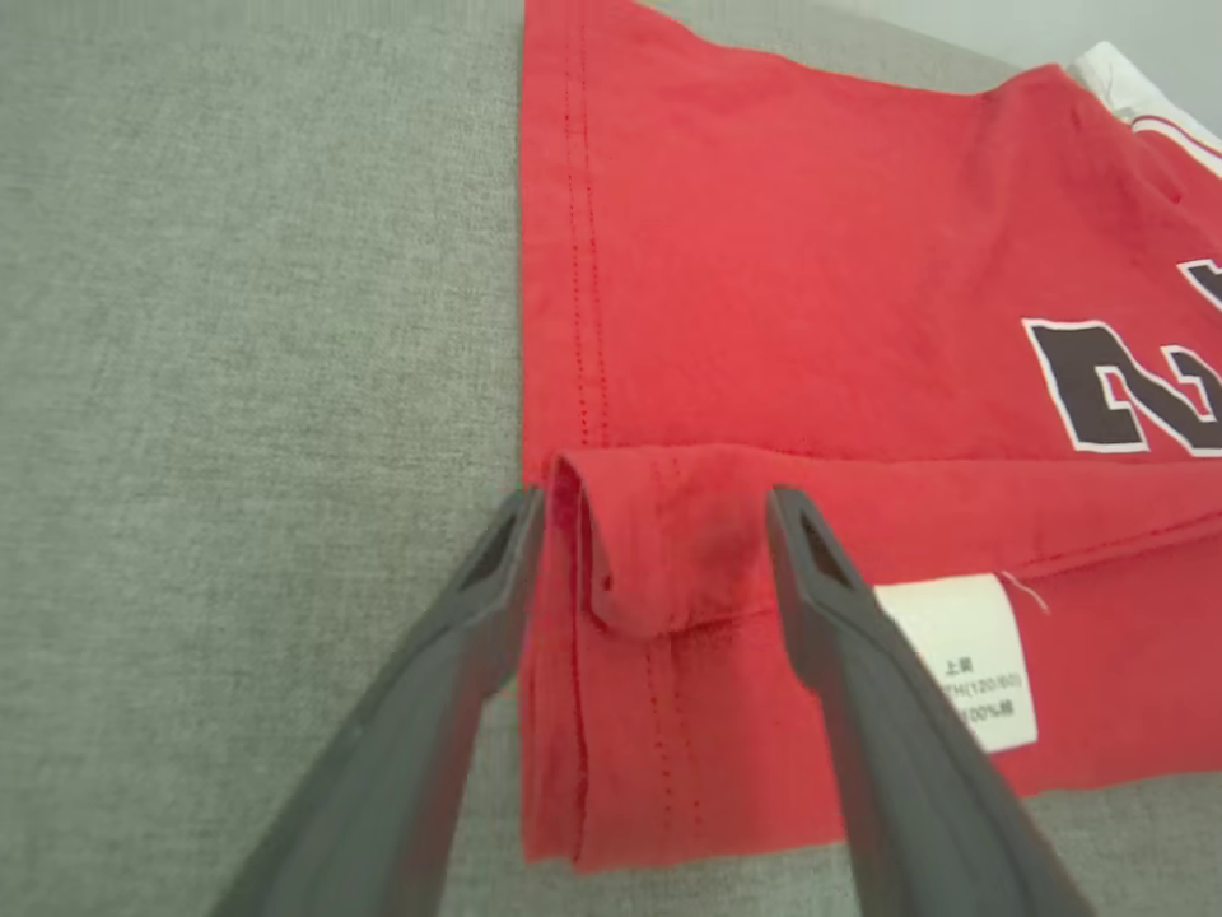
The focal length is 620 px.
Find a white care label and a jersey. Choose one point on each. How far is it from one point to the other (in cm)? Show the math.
White care label: pixel (952, 613), depth: about 11.4 cm
Jersey: pixel (941, 307), depth: about 16.0 cm
Gap across the image: about 7.0 cm
Depth gap = 16.0 - 11.4 = 4.6 cm
Distance = sqrt(gap across the image^2 + depth gap^2) = sqrt(7.0^2 + 4.6^2) = 8.4 cm
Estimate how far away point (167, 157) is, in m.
0.130
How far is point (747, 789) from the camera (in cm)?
10.2
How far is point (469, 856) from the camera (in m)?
0.095
